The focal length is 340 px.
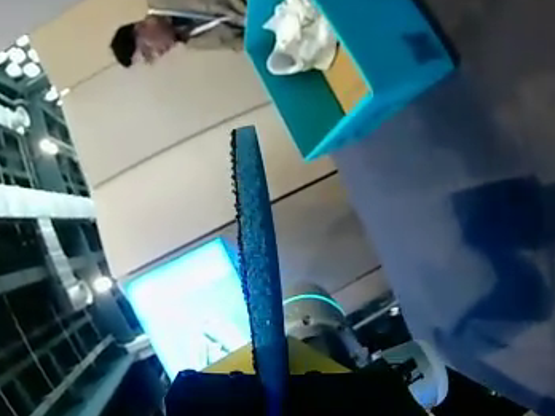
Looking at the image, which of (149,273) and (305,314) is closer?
(305,314)

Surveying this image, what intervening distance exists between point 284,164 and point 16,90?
568.2 centimetres

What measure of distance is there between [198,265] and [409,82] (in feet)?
5.344

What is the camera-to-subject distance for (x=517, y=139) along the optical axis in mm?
321

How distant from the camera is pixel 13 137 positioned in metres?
4.669

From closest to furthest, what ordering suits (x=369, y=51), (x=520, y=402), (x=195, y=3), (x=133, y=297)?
(x=369, y=51)
(x=520, y=402)
(x=195, y=3)
(x=133, y=297)

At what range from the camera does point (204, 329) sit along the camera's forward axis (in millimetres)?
1757

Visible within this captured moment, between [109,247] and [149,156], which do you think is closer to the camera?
[109,247]

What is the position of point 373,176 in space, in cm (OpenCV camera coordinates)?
(22.1, -7.4, 74.7)

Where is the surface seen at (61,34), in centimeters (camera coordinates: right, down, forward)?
(-136.8, -111.4, 159.8)

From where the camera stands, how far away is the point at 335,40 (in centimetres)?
55.7

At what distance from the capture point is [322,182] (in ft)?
6.732

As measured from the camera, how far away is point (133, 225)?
1925 mm

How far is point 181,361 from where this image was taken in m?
1.714

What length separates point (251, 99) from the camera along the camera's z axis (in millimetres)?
2199

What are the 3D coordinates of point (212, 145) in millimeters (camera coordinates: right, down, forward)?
(-415, -401, 2110)

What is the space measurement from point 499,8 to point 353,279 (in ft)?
6.670

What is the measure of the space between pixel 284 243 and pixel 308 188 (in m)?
0.358

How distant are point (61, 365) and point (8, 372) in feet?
4.191

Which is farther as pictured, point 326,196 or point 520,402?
point 326,196

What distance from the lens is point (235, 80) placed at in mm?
2185

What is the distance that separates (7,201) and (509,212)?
5.585m

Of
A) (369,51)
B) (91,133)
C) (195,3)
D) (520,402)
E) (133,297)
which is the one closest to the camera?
(369,51)
